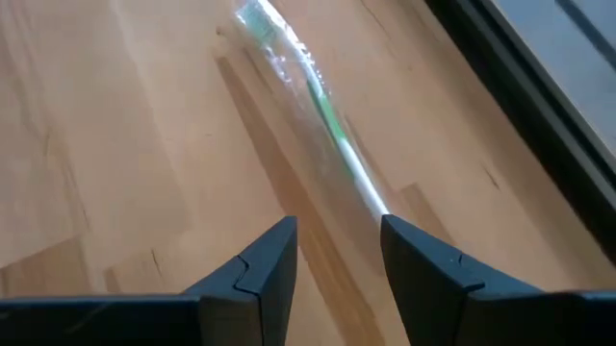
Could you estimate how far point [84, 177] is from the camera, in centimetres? 15.0 cm
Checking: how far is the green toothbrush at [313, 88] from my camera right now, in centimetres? 16.9 cm
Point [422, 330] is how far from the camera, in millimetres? 76 mm
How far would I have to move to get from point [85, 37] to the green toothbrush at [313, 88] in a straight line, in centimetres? 13.1 cm
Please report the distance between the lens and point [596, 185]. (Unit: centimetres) 15.6 cm
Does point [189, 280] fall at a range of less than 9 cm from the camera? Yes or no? no
